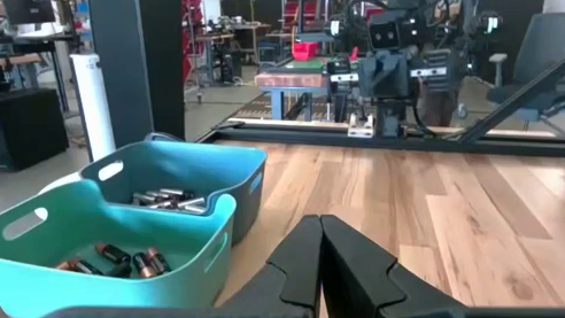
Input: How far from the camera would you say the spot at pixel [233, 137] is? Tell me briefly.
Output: 0.81 m.
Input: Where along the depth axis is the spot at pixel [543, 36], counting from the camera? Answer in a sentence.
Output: Its depth is about 2.96 m.
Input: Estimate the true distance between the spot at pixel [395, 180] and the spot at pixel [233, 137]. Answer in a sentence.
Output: My estimate is 0.37 m.
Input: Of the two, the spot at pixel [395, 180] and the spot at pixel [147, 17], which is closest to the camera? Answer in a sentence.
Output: The spot at pixel [395, 180] is nearer the lens.
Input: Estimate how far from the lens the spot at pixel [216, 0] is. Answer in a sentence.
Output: Its depth is about 5.23 m.
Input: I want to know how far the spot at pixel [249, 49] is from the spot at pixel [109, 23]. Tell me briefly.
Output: Roughly 2.48 m in a straight line.
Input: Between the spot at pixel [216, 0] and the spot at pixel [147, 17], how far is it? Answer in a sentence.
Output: My estimate is 2.50 m.
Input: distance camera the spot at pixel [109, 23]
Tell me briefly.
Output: 3.02 m or so.
